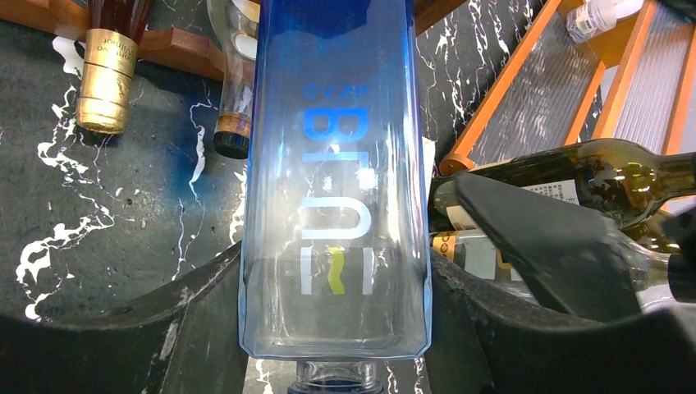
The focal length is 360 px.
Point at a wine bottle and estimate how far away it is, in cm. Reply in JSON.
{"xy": [335, 164], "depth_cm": 11.8}
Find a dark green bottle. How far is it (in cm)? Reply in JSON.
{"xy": [591, 176], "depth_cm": 25.5}
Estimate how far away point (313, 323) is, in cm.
10.6
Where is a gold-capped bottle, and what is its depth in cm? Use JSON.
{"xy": [107, 78], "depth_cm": 22.6}
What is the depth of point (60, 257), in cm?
23.8
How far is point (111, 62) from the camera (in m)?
0.227
